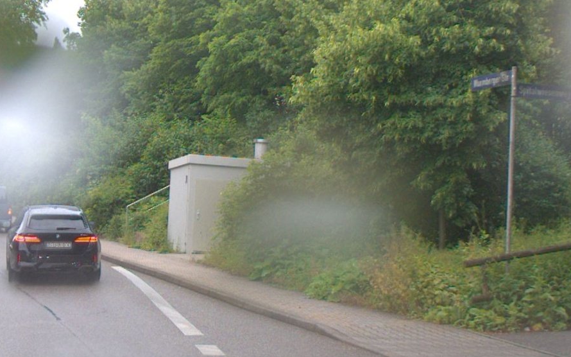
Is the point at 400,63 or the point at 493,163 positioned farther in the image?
the point at 493,163

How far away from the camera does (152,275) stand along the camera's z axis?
22320 millimetres

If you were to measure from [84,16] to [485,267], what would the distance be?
46.6 metres

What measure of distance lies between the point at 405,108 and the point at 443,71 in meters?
1.07

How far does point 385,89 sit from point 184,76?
1106 inches

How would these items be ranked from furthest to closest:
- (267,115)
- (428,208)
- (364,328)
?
(267,115) → (428,208) → (364,328)

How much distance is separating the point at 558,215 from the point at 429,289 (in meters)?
4.70

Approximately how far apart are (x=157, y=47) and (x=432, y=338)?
40.1 m

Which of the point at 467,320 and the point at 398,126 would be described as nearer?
the point at 467,320

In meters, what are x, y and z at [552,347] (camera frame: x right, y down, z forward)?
(3.14, 1.91, 12.63)

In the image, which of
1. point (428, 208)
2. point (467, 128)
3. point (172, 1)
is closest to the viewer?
point (467, 128)

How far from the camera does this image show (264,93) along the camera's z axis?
43.6 metres

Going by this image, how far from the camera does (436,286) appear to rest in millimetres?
15638

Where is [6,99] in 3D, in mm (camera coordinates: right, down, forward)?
(-20484, -5549, 74779)

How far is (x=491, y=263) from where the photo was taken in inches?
603

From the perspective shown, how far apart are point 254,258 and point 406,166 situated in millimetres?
4441

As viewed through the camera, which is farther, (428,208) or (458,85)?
(428,208)

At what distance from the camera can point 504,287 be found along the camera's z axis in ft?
49.3

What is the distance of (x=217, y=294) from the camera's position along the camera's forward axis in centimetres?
1825

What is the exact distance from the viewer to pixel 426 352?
468 inches

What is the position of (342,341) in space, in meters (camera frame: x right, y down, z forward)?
(0.71, 1.94, 13.01)

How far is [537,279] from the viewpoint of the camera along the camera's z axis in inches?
597

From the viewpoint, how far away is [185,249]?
30060 mm
